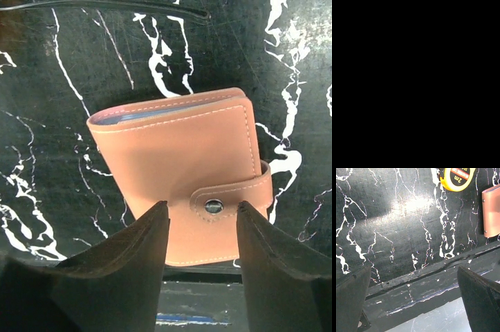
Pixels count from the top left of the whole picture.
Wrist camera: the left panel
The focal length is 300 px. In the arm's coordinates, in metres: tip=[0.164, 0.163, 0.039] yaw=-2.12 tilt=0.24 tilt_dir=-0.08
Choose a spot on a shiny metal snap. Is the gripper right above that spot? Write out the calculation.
Shiny metal snap: at (213, 205)
Going straight down, the gripper lands at: (201, 202)
Gap right in the picture ≈ 0.005 m
Gap up in the picture ≈ -0.001 m
Picture right, in the arm's axes = (cos(yaw), sin(yaw)) = (cos(-2.12), sin(-2.12)) = (-0.522, -0.853)
Picture up, in the arm's axes = (-sin(yaw), cos(yaw)) = (0.853, -0.522)
Move = gap right · picture right + gap up · picture up = 0.005 · (-0.522, -0.853) + (-0.001) · (0.853, -0.522) = (-0.003, -0.004) m
Target = tip + move = (0.164, 0.163) + (-0.003, -0.004) = (0.161, 0.159) m
Distance to move = √((-0.003)² + (-0.004)²) = 0.005 m
Lined up (within 0.02 m)? 0.005 < 0.02, so yes
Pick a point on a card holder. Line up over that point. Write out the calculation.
Card holder: at (178, 159)
Going straight down, the gripper lands at: (201, 202)
Gap right in the picture ≈ -0.011 m
Gap up in the picture ≈ 0.026 m
Picture right, in the arm's axes = (cos(yaw), sin(yaw)) = (cos(-2.12), sin(-2.12)) = (-0.522, -0.853)
Picture up, in the arm's axes = (-sin(yaw), cos(yaw)) = (0.853, -0.522)
Move = gap right · picture right + gap up · picture up = -0.011 · (-0.522, -0.853) + 0.026 · (0.853, -0.522) = (0.028, -0.004) m
Target = tip + move = (0.164, 0.163) + (0.028, -0.004) = (0.192, 0.159) m
Distance to move = √(0.028² + (-0.004)²) = 0.028 m
Lined up before the move (within 0.02 m)? 0.028 ≥ 0.02, so no
